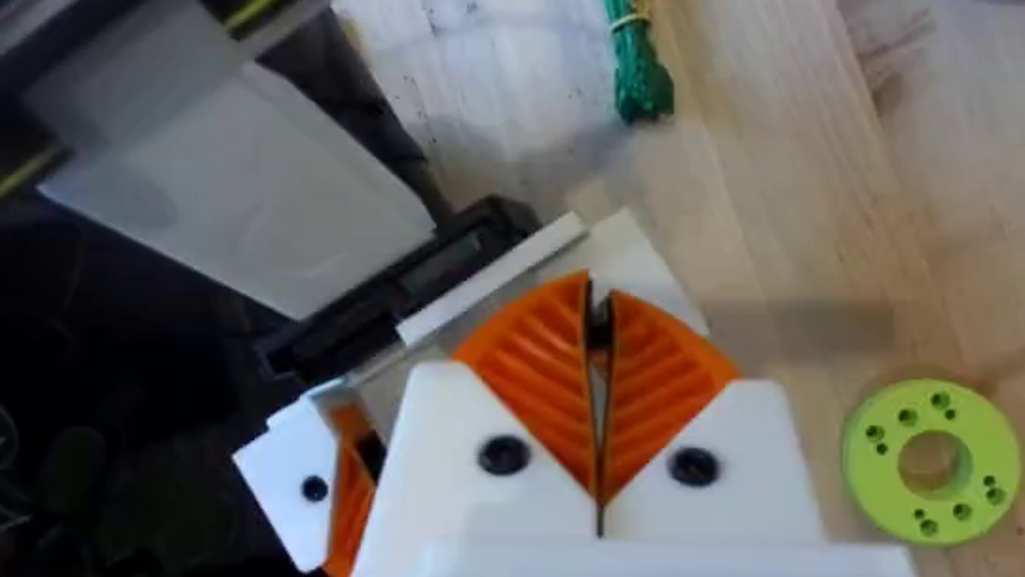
Can you estimate how wide the bright green round disc actually is in centimetres? ~9.0 centimetres
Find the distance between the bright green round disc at column 946, row 513 and the small dark screw at column 503, row 458. I need it in centimetres. ~32.1 centimetres
What is the distance between the camera and the bright green round disc in centimetres? ~37.1 centimetres
